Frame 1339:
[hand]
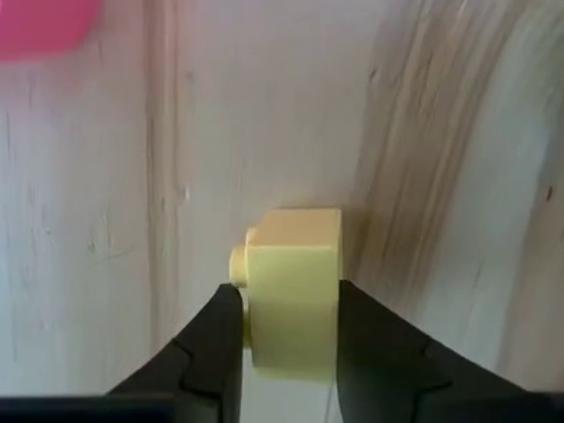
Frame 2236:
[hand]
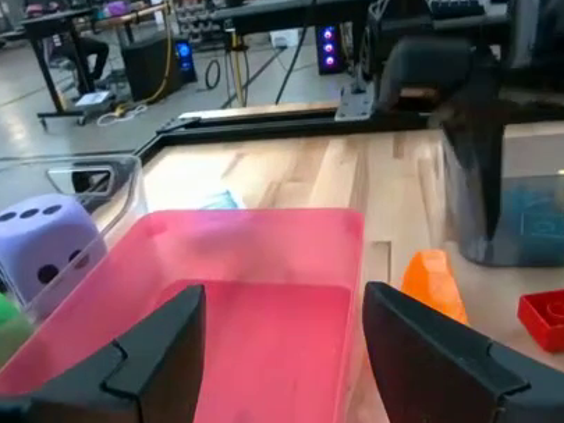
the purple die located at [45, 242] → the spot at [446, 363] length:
35 cm.
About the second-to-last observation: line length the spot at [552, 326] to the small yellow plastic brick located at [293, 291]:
8 cm.
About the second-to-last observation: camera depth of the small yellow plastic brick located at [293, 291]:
9 cm.
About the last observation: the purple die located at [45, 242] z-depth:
35 cm.
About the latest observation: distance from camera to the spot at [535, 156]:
45 cm.
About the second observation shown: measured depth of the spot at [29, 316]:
27 cm.
